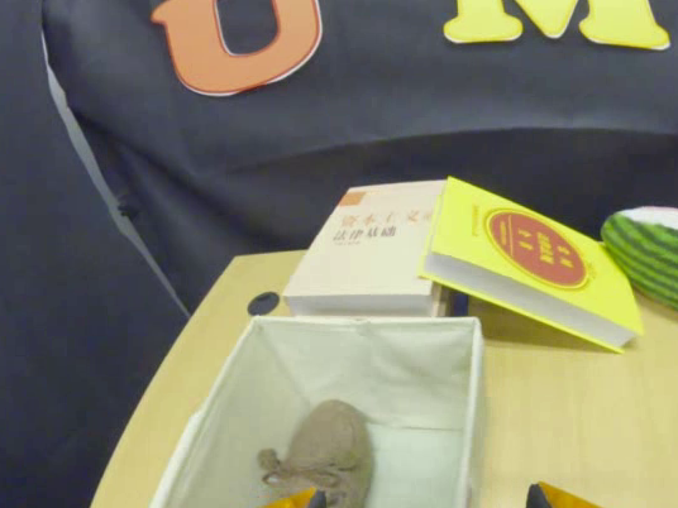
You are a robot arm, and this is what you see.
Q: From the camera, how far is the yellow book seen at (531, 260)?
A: Around 39.0 cm.
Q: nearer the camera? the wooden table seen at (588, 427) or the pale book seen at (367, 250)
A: The wooden table.
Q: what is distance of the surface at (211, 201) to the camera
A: Around 84.3 cm.
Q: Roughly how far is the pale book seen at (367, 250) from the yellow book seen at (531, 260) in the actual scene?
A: Around 18.3 cm.
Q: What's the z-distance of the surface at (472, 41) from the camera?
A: Around 52.4 cm.
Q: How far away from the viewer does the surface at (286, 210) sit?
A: Around 79.7 cm.
